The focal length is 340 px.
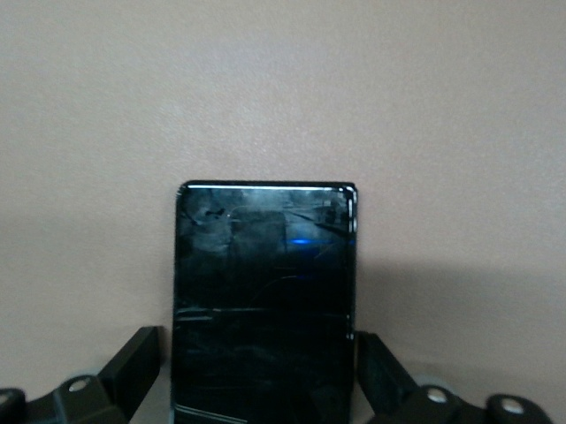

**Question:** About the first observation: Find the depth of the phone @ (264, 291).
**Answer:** 134 mm

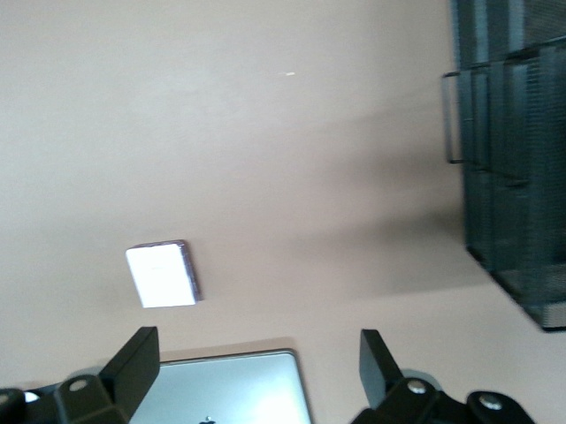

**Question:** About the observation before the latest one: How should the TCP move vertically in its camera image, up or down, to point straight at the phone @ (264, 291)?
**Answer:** up

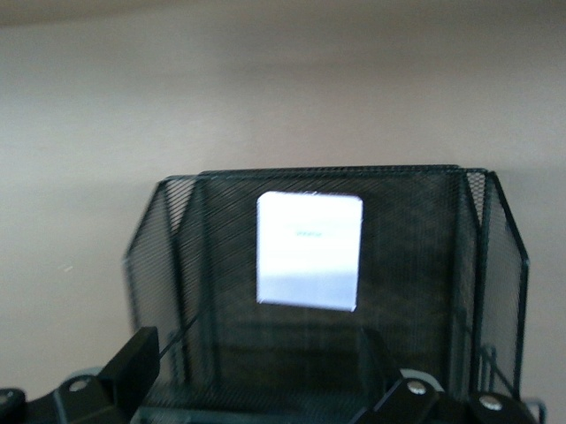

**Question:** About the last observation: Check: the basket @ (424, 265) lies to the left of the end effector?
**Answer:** no

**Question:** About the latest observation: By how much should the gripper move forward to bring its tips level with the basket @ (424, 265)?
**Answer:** 155 mm

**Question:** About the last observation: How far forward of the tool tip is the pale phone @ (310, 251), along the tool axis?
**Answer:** 89 mm

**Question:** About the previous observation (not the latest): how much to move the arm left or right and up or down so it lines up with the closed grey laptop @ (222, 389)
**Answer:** 75 mm left / 223 mm down

